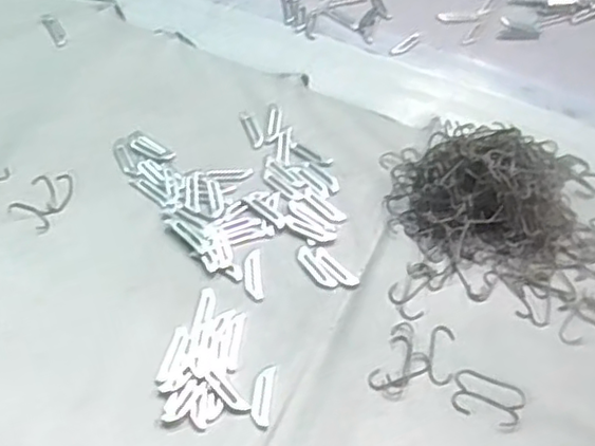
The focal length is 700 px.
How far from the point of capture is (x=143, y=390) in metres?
0.441

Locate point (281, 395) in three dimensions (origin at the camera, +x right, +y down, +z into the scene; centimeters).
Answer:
(-1.0, 10.8, 44.1)

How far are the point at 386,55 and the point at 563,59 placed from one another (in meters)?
0.165

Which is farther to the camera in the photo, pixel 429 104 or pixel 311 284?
pixel 429 104

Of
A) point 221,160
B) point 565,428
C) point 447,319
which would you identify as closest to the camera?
point 565,428

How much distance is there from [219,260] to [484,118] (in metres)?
0.258

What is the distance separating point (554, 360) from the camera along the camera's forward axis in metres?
0.465

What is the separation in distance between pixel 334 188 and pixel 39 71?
0.920 feet

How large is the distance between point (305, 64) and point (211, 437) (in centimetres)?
34.2

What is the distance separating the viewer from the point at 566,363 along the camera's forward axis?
464mm

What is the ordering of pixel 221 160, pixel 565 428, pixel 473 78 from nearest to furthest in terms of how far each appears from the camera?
pixel 565 428 < pixel 221 160 < pixel 473 78

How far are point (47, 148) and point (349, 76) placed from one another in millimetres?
262

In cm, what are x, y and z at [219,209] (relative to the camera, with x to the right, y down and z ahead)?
(-5.8, -1.0, 52.4)

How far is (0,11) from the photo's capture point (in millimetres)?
654

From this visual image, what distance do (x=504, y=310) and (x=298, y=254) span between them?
0.149m

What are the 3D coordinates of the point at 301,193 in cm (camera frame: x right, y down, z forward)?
(0.3, -2.2, 53.9)

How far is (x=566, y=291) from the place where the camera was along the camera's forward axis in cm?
49.7

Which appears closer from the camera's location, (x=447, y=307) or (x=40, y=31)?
(x=447, y=307)

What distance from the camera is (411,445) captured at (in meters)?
0.428

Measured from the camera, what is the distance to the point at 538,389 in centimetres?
45.2

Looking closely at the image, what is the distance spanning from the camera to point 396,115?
600 mm

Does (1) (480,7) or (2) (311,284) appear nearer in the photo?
(2) (311,284)

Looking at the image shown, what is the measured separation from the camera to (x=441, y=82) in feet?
2.058
